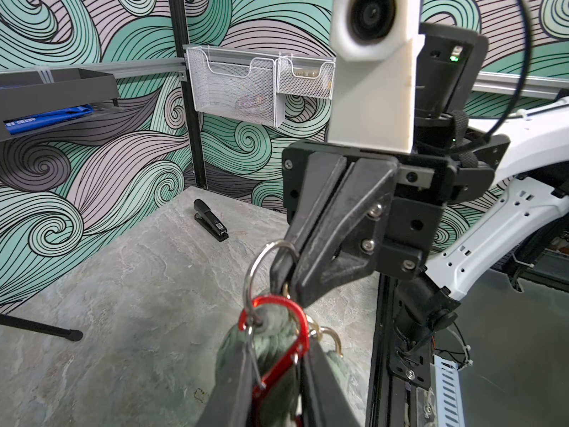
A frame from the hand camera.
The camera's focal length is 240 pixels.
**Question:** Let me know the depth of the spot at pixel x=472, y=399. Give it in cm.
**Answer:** 42.0 cm.

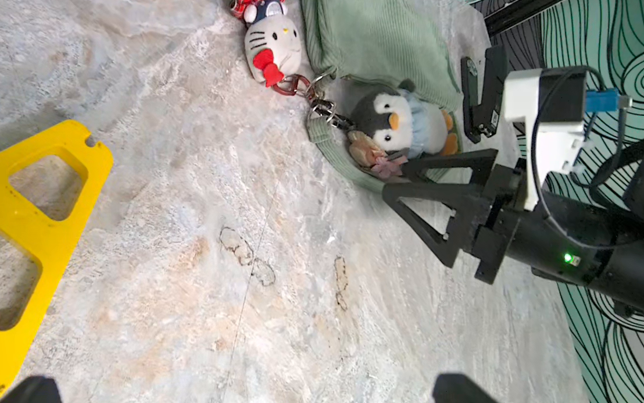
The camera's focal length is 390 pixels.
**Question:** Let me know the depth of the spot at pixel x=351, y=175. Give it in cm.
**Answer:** 40.7 cm.

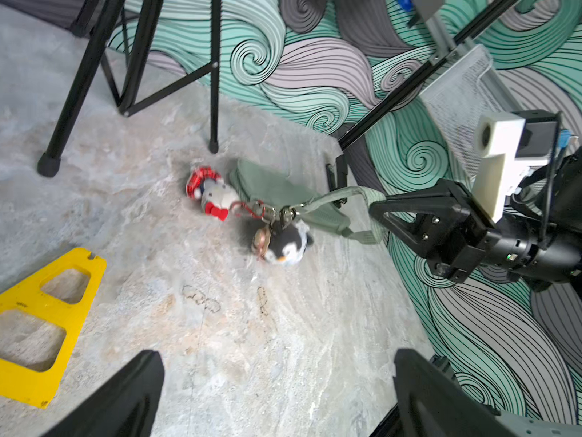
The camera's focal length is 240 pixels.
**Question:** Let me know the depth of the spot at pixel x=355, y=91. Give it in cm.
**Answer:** 77.2 cm.

